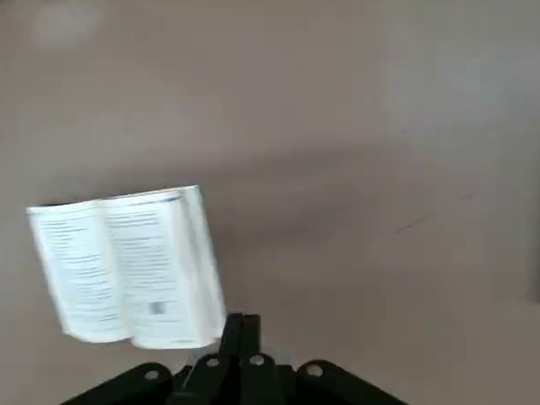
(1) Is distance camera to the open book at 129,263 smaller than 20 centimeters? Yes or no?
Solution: No.
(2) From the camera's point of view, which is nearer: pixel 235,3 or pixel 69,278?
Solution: Pixel 235,3.
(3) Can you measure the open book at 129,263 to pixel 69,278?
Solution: 13.9 centimeters.
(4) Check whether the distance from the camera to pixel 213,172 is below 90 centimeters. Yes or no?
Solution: Yes.
